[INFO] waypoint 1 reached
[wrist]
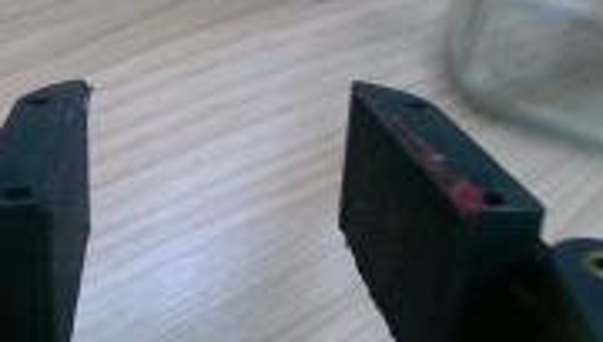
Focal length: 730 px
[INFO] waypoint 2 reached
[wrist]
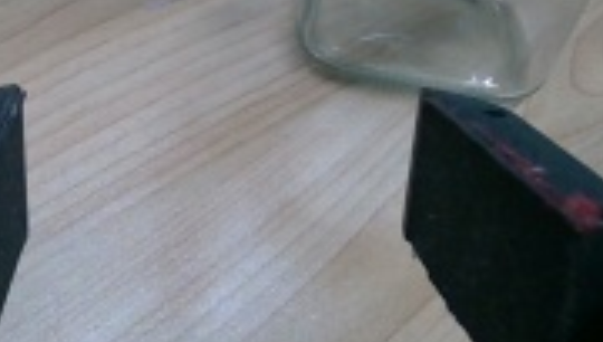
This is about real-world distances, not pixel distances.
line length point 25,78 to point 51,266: 63 millimeters
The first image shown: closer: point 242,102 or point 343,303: Point 343,303
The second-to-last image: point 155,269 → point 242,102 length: 57 millimeters
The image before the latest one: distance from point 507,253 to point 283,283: 86 millimeters
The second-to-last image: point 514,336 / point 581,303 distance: 13 millimeters
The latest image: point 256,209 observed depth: 176 millimeters
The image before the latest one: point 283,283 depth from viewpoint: 160 millimeters
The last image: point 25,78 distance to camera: 191 millimeters
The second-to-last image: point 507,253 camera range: 79 millimeters
